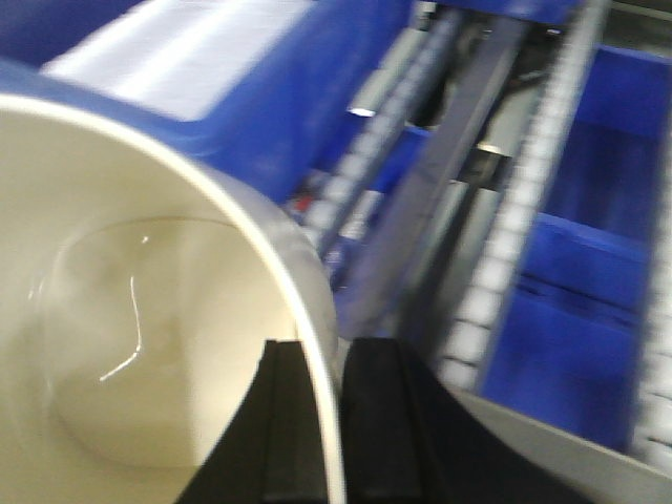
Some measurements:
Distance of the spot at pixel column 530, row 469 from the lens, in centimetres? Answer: It's 6.9 cm away.
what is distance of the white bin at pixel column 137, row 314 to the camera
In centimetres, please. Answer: Roughly 17.1 cm.
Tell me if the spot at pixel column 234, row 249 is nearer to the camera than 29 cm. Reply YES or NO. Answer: YES
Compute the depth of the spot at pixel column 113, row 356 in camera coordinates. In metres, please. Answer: The spot at pixel column 113, row 356 sits about 0.171 m away.
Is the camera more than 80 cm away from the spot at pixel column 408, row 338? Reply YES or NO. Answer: NO
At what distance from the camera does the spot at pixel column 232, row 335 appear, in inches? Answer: The spot at pixel column 232, row 335 sits about 6.6 in away.
